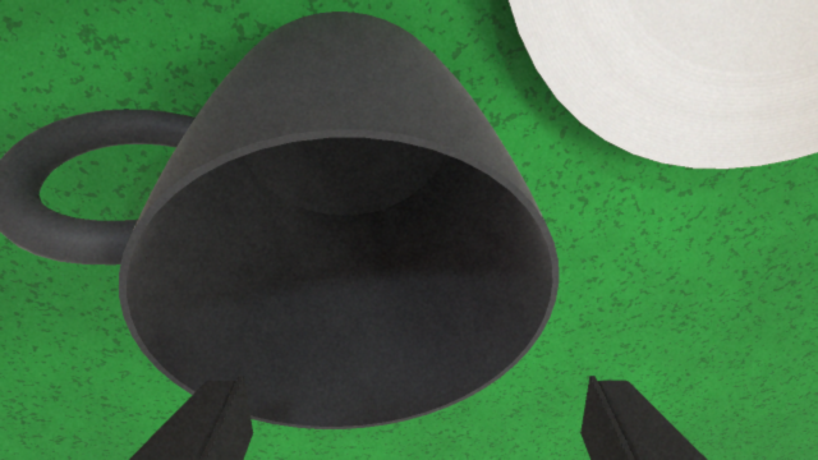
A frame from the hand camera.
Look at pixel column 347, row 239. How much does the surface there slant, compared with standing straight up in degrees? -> 9 deg.
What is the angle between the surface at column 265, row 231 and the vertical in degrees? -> 8 deg.
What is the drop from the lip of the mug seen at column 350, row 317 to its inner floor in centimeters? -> 8 cm.
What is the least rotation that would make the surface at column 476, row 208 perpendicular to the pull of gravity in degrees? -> 83 deg.
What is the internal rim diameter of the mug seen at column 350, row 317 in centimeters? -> 9 cm.
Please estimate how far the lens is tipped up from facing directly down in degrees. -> 40 deg.
